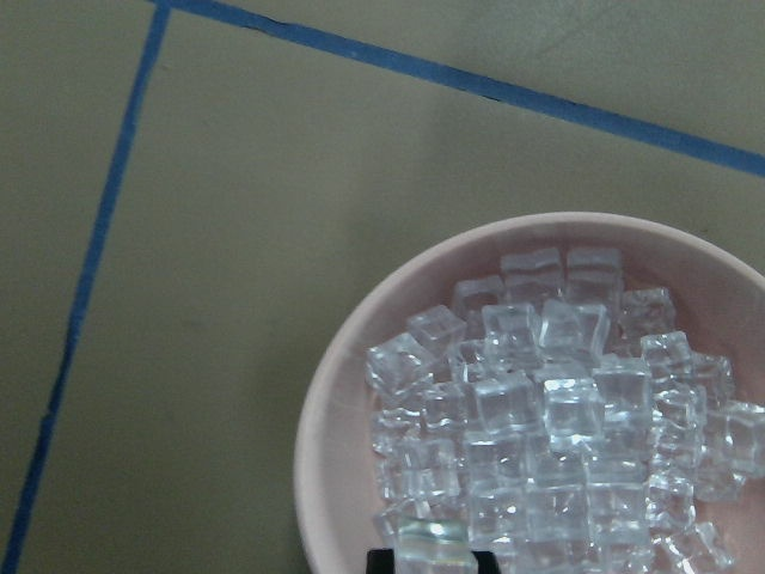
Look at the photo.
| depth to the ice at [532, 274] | 23 cm |
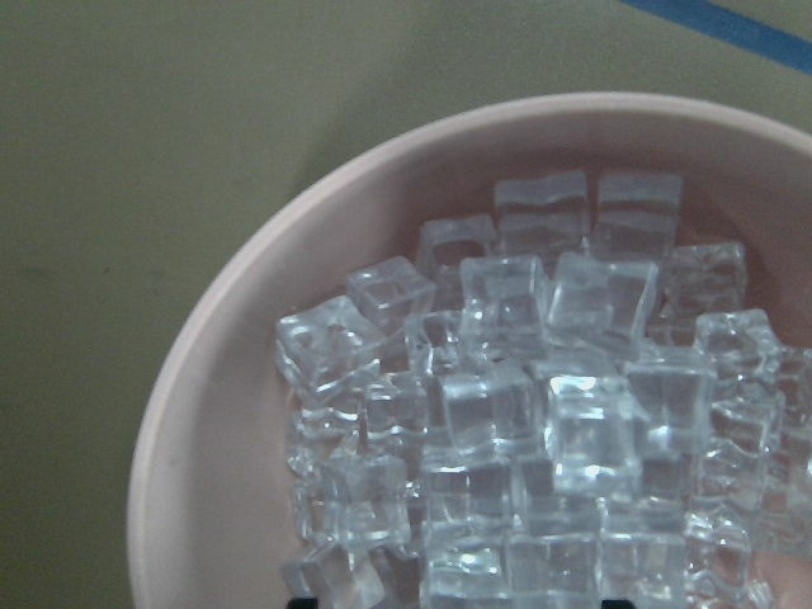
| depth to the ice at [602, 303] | 15 cm |
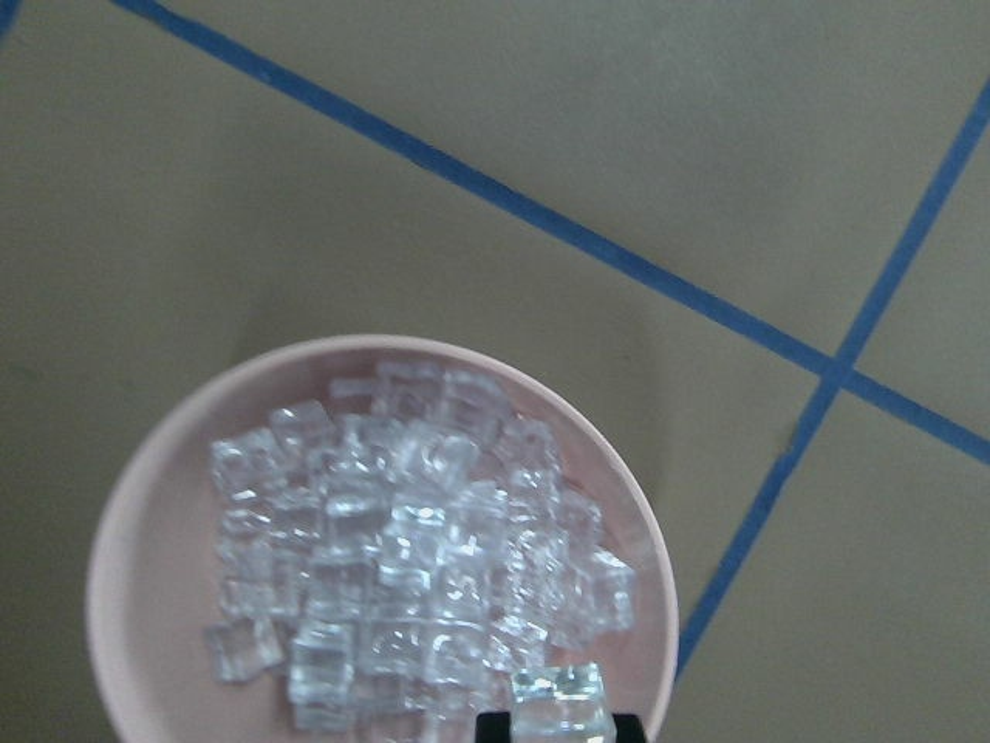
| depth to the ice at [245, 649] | 30 cm |
